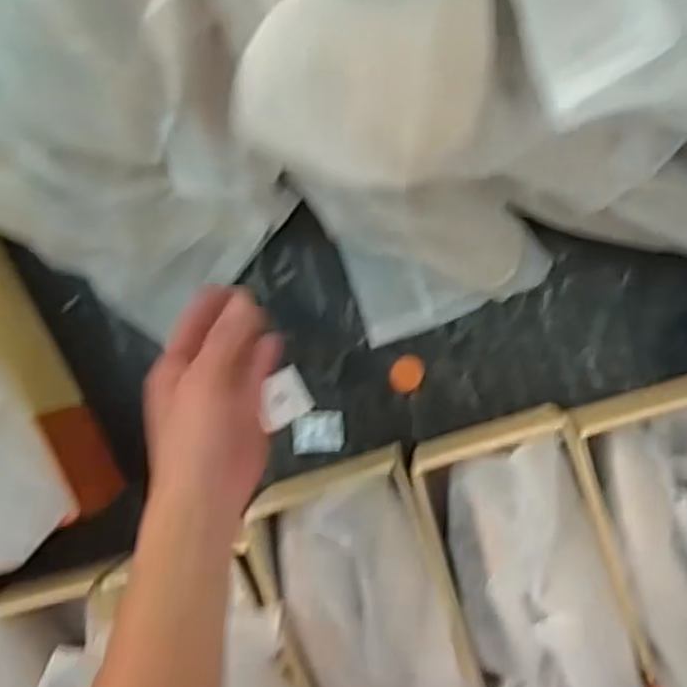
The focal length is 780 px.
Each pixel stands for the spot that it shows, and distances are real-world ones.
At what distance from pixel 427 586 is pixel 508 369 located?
19.2cm

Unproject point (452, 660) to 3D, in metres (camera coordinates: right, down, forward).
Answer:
(0.080, 0.232, 0.555)

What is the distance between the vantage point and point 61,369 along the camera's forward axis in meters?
0.668

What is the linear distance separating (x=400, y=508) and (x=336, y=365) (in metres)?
0.147

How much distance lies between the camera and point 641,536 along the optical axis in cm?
54.9

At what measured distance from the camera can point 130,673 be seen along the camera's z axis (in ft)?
1.411

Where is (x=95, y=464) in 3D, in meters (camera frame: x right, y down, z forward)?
(-0.192, 0.095, 0.621)

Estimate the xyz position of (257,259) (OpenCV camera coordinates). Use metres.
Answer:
(-0.070, -0.069, 0.659)

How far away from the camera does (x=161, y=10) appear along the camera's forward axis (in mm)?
429

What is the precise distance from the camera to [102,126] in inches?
21.90

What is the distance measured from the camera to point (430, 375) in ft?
2.132

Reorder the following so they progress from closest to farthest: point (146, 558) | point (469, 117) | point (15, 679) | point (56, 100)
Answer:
point (469, 117) → point (146, 558) → point (56, 100) → point (15, 679)

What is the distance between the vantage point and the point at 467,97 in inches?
15.36

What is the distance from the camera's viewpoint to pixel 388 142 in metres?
0.371

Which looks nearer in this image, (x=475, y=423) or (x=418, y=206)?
(x=418, y=206)

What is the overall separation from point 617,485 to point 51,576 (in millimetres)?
506

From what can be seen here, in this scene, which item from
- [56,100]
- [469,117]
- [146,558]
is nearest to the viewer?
[469,117]

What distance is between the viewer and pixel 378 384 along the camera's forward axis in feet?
2.147

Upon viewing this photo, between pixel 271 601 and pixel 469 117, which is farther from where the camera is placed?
pixel 271 601

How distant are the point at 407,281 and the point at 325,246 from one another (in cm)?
7.6

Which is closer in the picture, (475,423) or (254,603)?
(254,603)

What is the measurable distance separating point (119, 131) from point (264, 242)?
5.76 inches

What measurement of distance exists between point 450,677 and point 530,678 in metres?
0.059
